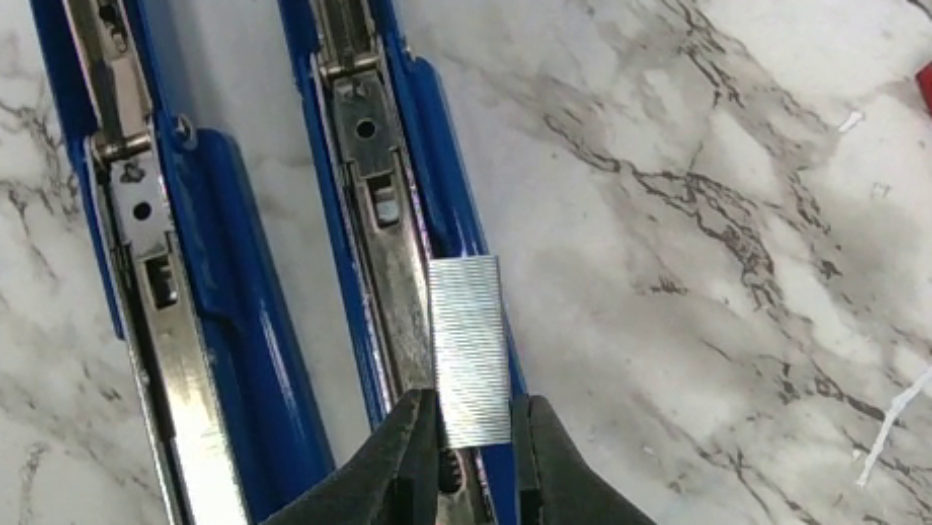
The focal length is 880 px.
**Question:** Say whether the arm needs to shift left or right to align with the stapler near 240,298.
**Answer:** Left.

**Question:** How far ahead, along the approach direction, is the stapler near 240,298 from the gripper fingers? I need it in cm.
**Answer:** 4.4 centimeters.

